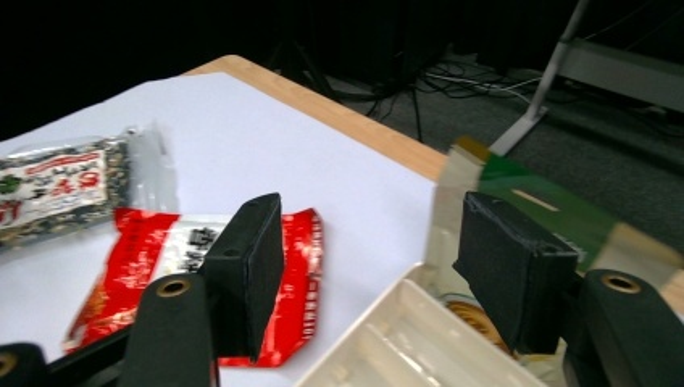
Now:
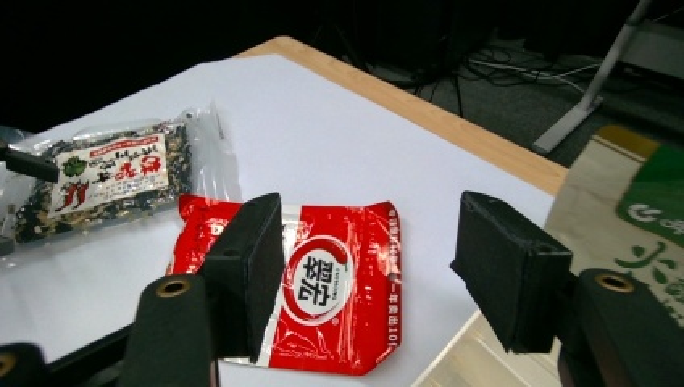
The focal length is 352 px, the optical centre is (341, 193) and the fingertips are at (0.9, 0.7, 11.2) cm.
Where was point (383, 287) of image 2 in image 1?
[303, 286]
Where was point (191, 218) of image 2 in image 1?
[126, 230]
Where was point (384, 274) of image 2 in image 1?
[305, 275]
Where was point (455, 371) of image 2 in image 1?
[359, 357]
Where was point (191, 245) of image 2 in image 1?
[123, 256]
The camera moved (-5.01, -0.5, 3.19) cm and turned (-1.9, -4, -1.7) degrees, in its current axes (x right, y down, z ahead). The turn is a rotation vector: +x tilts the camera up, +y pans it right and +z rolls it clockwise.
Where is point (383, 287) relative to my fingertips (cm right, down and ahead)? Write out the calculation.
Match in image 1: (303, 286)
Lens distortion: small
Corrected for the turn = (303, 286) rotated by (1.9, 4, 1.7) degrees = (325, 272)
Disparity in x = 325 - 383 = -58 px
Pixels from centre = 325 - 341 = -16 px
Depth = (focal length * move right - pixels from centre * move ahead) / disparity = (352 * (-5.01) - (-16) * 3.19) / (-58) = (-1763.52 - (-51.04)) / (-58) = -1712.48 / (-58) = 29.5 cm
Right of the camera = (x - centre x) * depth / focal length = (383 - 341) * 29.5 / 352 = 3.5 cm
Down from the camera = (y - centre y) * depth / focal length = (287 - 193) * 29.5 / 352 = 7.9 cm
Offset = (right, down, depth) - fingertips = (3.5, 7.9, 29.5) - (0.9, 0.7, 11.2) = (2.6, 7.2, 18.3) cm
Would the fingertips close on that exact spot? no
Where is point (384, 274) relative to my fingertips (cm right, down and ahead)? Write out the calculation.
Match in image 1: (305, 275)
Lens distortion: small
Corrected for the turn = (305, 275) rotated by (1.9, 4, 1.7) degrees = (328, 262)
Disparity in x = 328 - 384 = -56 px
Pixels from centre = 328 - 341 = -13 px
Depth = (focal length * move right - pixels from centre * move ahead) / disparity = (352 * (-5.01) - (-13) * 3.19) / (-56) = (-1763.52 - (-41.47)) / (-56) = -1722.05 / (-56) = 30.8 cm
Right of the camera = (x - centre x) * depth / focal length = (384 - 341) * 30.8 / 352 = 3.8 cm
Down from the camera = (y - centre y) * depth / focal length = (274 - 193) * 30.8 / 352 = 7.1 cm
Offset = (right, down, depth) - fingertips = (3.8, 7.1, 30.8) - (0.9, 0.7, 11.2) = (2.9, 6.4, 19.6) cm
Would the fingertips close on that exact spot? no
